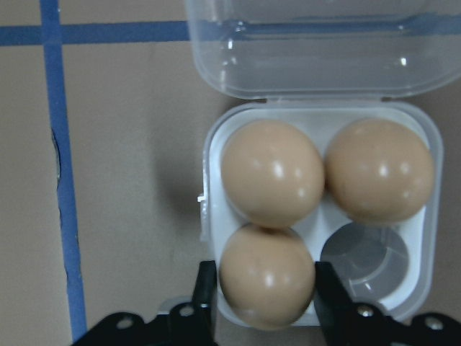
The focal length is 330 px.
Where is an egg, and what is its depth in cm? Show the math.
Location: (267, 275)
Endpoints: (219, 271), (314, 285)
Size in pixels = √((314 − 219)² + (285 − 271)²) = 96 px
Actual size ≈ 3.9 cm
Depth = focal length × actual size / size in pixels = 330 × 3.9 / 96 = 13.4 cm
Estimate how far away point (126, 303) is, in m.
0.198
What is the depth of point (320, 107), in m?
0.139
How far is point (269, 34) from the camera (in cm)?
17.0
